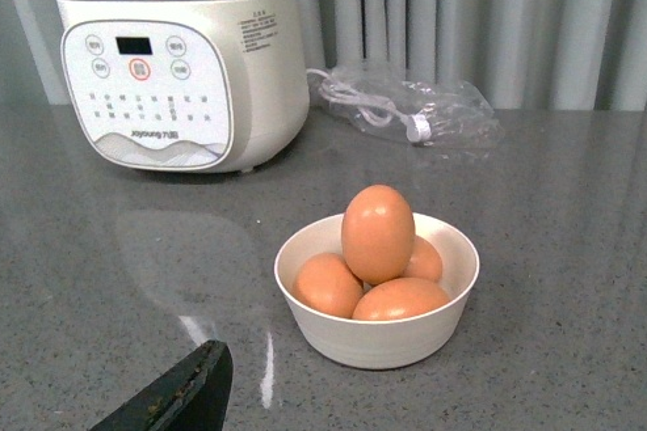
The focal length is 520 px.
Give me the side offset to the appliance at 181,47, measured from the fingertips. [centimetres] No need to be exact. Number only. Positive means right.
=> -18
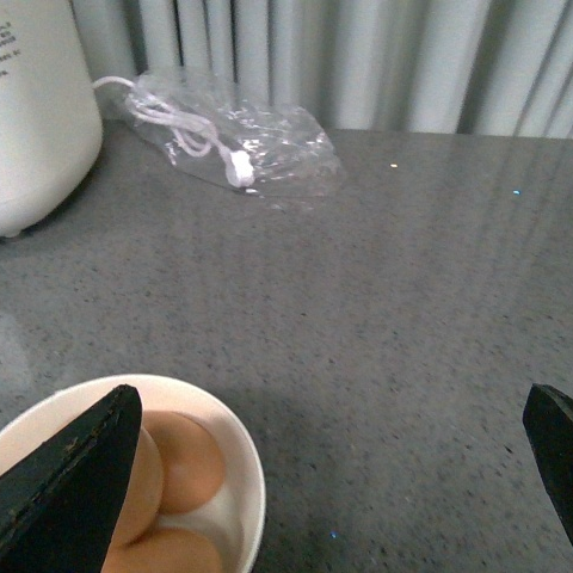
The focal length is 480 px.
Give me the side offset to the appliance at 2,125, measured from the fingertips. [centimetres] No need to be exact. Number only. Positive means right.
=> -19
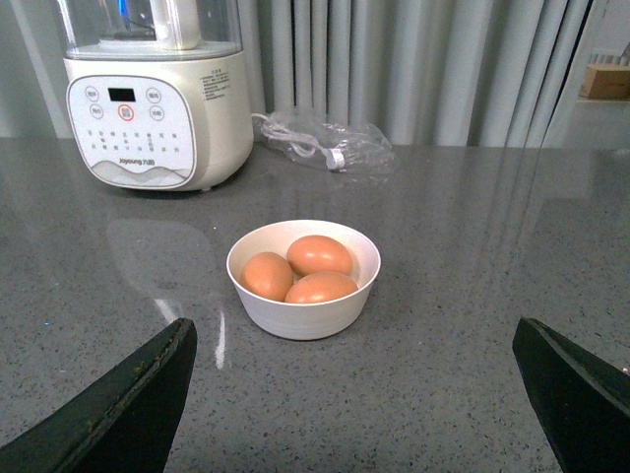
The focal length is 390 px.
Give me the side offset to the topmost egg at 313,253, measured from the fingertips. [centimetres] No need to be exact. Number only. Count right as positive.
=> -1
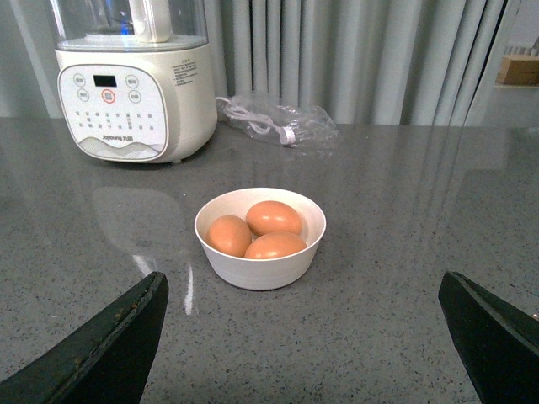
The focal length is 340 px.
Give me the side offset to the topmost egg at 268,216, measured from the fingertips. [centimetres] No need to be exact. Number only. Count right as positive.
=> -1
